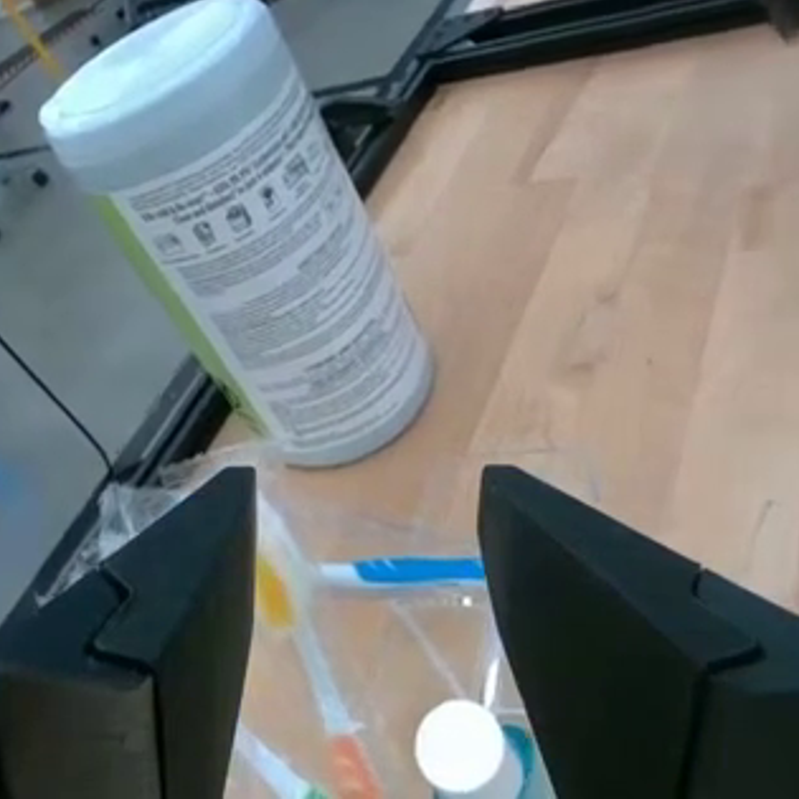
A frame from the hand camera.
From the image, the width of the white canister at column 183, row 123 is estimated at 0.10 m.
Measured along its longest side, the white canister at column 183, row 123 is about 0.22 m.
